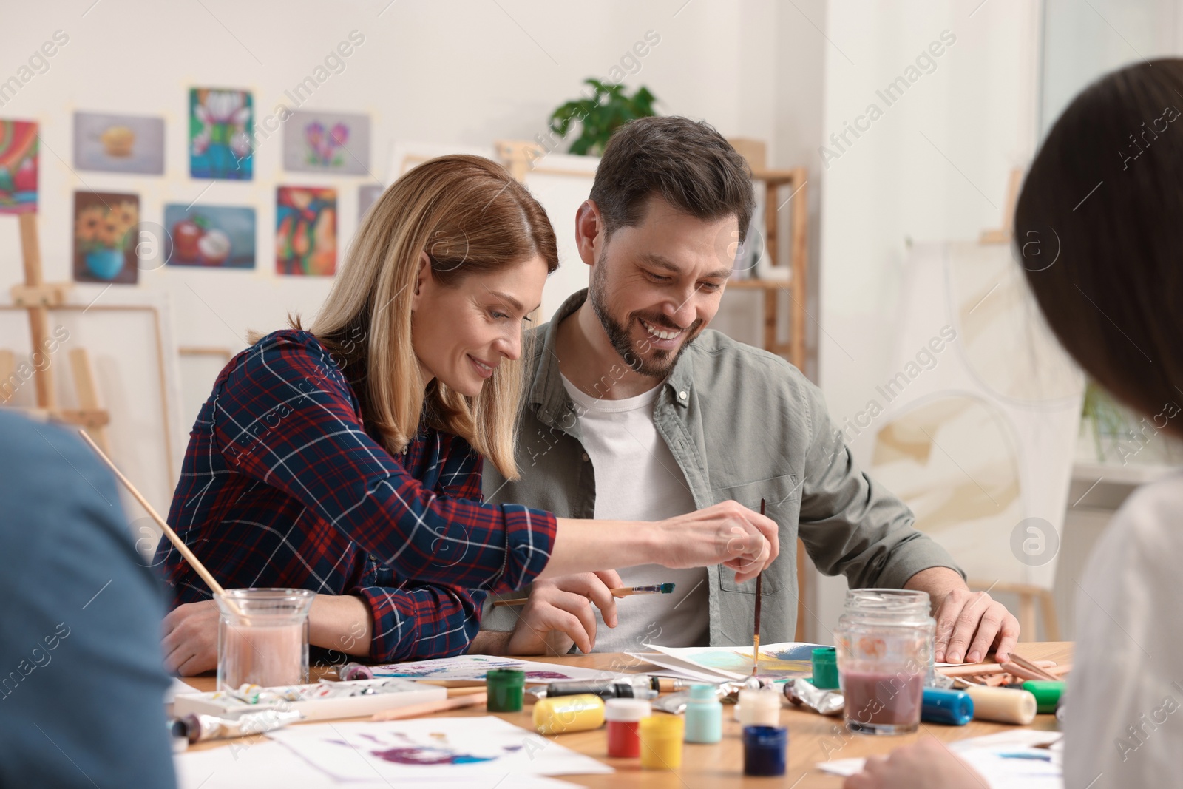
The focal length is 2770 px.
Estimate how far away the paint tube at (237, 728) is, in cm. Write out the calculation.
Edge pixels: (172, 724), (303, 719)
Actual size ≈ 12.2 cm
Size in pixels = √((303 − 172)² + (724 − 719)²) = 131 px
Depth = focal length × actual size ÷ size in pixels = 2770 × 12.2 ÷ 131 = 258.0 cm
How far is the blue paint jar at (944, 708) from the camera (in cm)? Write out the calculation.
Edge pixels: (921, 706), (974, 706)
Actual size ≈ 5.1 cm
Size in pixels = 974 − 921 = 53 px
Depth = focal length × actual size ÷ size in pixels = 2770 × 5.1 ÷ 53 = 266.5 cm
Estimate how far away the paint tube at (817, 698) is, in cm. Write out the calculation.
Edge pixels: (783, 687), (843, 707)
Actual size ≈ 6.2 cm
Size in pixels = √((843 − 783)² + (707 − 687)²) = 63 px
Depth = focal length × actual size ÷ size in pixels = 2770 × 6.2 ÷ 63 = 272.6 cm
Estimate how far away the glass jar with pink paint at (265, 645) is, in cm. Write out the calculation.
Edge pixels: (265, 587), (265, 687)
Actual size ≈ 9.7 cm
Size in pixels = 687 − 587 = 100 px
Depth = focal length × actual size ÷ size in pixels = 2770 × 9.7 ÷ 100 = 268.7 cm
